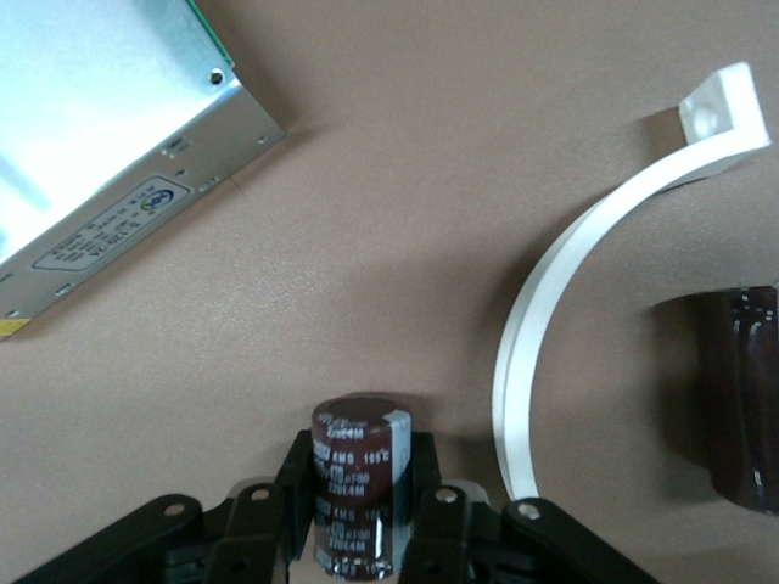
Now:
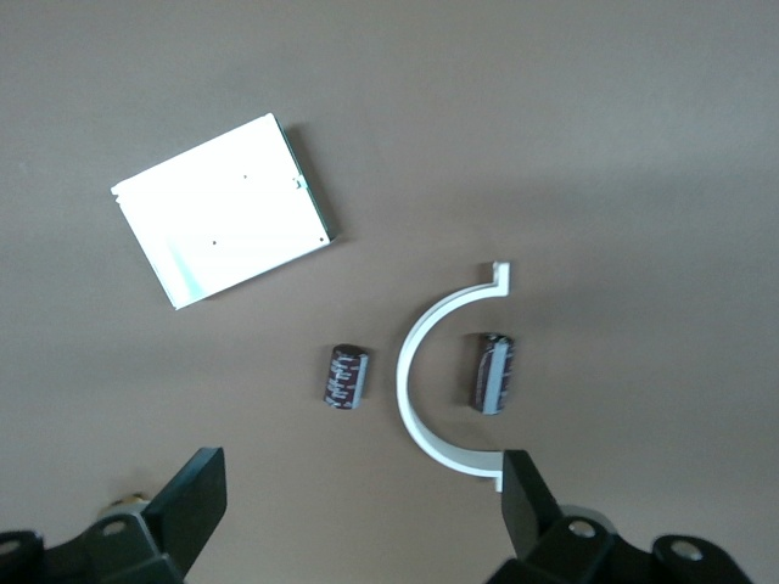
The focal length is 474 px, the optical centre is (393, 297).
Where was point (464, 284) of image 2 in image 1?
[622, 172]
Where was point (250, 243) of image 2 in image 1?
[31, 131]
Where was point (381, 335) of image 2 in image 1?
[437, 349]
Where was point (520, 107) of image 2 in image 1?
out of view
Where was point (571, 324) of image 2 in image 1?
out of view
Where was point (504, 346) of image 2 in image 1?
out of view
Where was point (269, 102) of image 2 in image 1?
out of view
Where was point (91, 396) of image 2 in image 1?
out of view
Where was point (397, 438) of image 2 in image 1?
out of view
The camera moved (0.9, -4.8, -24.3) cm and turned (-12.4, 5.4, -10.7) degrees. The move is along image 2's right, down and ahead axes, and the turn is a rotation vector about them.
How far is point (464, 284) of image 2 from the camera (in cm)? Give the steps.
Match in image 1: (622, 172)
Lens distortion: small
Without the rotation = (622, 172) rotated by (12.4, -5.4, 10.7) degrees = (613, 107)
Parallax in y = 107 - 284 = -177 px
Pixels from centre = 107 - 297 = -190 px
Depth = (focal length × move down - pixels from centre × move ahead) / parallax = (474 × (-4.8) - (-190) × (-24.3)) / (-177) = (-2275.2 - 4617) / (-177) = -6892.2 / (-177) = 38.9 cm
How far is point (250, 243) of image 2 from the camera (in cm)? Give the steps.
Match in image 1: (31, 131)
Lens distortion: small
Without the rotation = (31, 131) rotated by (12.4, -5.4, 10.7) degrees = (-45, -105)
Parallax in y = -105 - 243 = -348 px
Pixels from centre = -105 - 297 = -402 px
Depth = (focal length × move down - pixels from centre × move ahead) / parallax = (474 × (-4.8) - (-402) × (-24.3)) / (-348) = (-2275.2 - 9768.6) / (-348) = -12043.8 / (-348) = 34.6 cm
